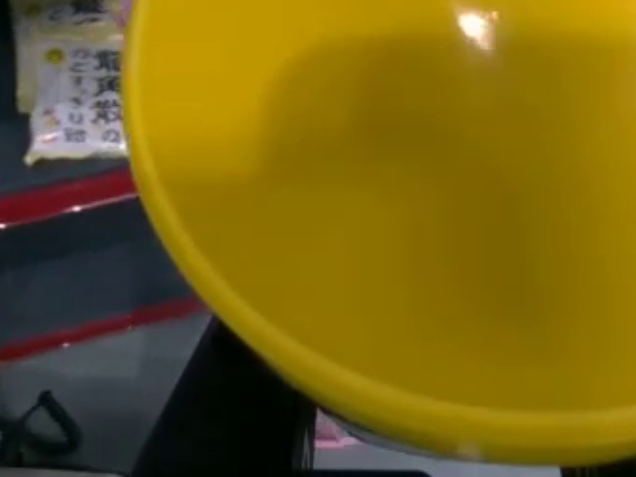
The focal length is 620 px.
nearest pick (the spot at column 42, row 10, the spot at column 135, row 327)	the spot at column 42, row 10
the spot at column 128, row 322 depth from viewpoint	1.103 metres
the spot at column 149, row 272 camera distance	1.115 metres
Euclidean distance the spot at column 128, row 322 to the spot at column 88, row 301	0.075 metres
